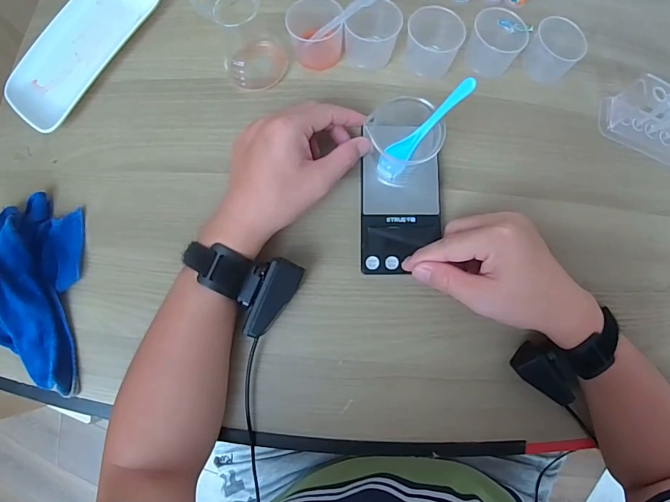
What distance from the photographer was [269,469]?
1.650 feet

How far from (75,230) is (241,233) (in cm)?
20.6

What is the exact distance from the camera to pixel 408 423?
0.388 m

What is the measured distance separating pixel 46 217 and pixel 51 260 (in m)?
0.048

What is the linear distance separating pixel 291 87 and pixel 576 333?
347mm

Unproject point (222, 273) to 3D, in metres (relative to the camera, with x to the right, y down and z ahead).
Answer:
(-0.090, 0.018, 0.350)

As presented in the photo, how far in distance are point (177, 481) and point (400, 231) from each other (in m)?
0.290

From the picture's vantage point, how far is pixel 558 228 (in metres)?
0.403

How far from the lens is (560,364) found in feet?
1.128

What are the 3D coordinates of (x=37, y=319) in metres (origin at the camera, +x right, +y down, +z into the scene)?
(-0.303, 0.067, 0.379)

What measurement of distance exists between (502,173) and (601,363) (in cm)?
20.2

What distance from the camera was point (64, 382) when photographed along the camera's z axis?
1.269 feet

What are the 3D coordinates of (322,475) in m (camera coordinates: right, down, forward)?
(-0.019, 0.257, 0.472)

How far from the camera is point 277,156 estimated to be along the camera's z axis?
0.345 meters

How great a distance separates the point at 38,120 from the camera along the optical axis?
413 mm

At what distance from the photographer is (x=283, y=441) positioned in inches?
15.52

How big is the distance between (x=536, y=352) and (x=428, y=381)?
0.335 feet

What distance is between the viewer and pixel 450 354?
395 millimetres
